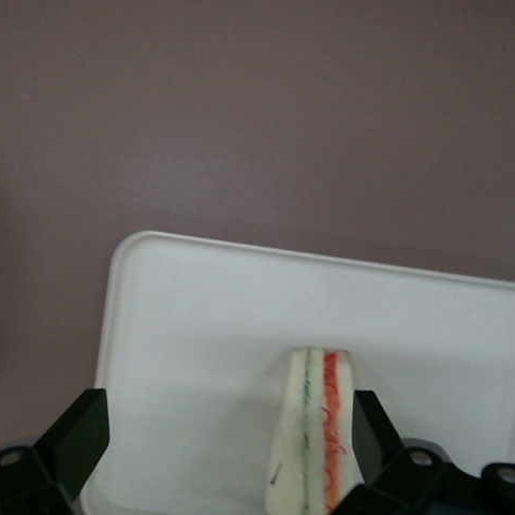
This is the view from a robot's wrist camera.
Would the gripper still be short of the tray at column 197, row 322 after advancing 4in in the direction it points? Answer yes or no. Yes.
Please say if the tray at column 197, row 322 is on the left or right of the tool. My answer: left.
